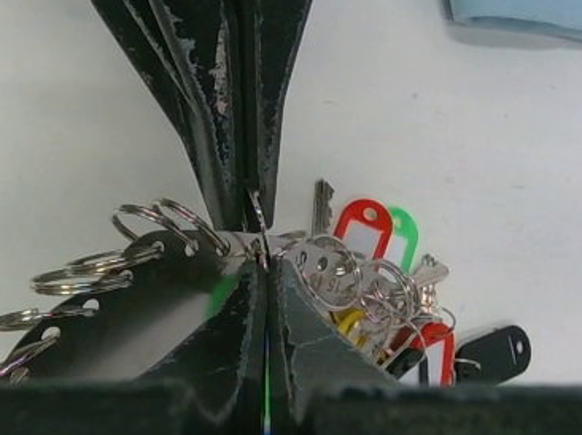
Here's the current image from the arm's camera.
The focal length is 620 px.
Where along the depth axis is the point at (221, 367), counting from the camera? About 3.3 in
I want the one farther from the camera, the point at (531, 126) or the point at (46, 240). The point at (531, 126)
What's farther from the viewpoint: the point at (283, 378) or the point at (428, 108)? The point at (428, 108)
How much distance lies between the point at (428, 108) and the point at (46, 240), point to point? About 7.2 in
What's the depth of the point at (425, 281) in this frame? About 10.4 in
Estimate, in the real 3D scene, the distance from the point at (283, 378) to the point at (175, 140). About 6.5 in
